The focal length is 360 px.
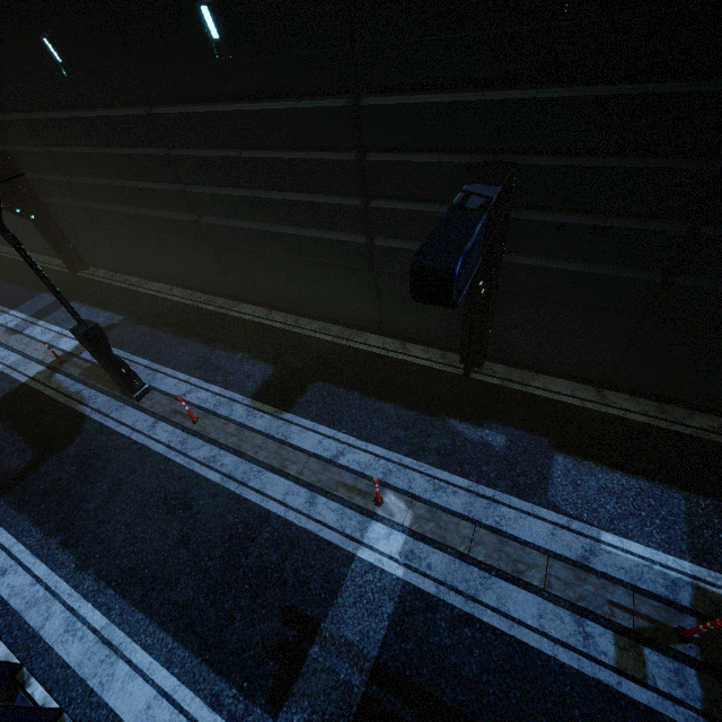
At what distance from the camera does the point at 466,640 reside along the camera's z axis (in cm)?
561

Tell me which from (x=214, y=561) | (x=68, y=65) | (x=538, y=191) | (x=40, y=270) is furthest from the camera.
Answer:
(x=68, y=65)

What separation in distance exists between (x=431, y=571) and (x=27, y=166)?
62.1 feet

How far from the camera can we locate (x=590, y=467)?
7.32 meters

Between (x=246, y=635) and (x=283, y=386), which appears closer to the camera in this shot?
(x=246, y=635)

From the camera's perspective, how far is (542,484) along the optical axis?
719 cm

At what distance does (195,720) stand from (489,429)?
7152mm

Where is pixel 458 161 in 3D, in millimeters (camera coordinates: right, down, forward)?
(1812, -3697, 6703)

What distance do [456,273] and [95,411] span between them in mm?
10667

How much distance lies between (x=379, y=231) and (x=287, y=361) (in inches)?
180

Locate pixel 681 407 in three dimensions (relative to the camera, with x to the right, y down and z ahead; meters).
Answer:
(7.15, 1.04, 8.04)

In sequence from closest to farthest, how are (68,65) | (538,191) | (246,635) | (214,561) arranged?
(246,635) → (538,191) → (214,561) → (68,65)

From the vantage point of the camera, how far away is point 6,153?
13.4 metres

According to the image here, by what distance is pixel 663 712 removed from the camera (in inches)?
191

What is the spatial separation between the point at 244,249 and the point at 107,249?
8238 millimetres

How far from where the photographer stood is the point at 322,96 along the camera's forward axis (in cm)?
744

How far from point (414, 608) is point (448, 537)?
4.30 feet

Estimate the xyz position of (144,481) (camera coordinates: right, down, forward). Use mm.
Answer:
(-4979, 2769, 8320)

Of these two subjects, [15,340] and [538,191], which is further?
[15,340]

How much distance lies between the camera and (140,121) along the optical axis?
9.52m

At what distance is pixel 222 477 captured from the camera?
814cm

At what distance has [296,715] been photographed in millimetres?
5234

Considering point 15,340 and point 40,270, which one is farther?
point 15,340
